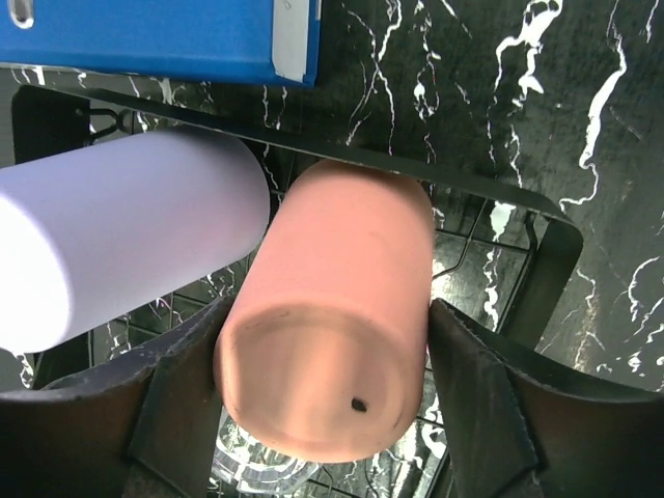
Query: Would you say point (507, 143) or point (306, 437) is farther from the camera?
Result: Point (507, 143).
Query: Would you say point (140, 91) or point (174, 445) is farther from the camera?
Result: Point (140, 91).
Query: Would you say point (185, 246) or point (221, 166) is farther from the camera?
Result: Point (221, 166).
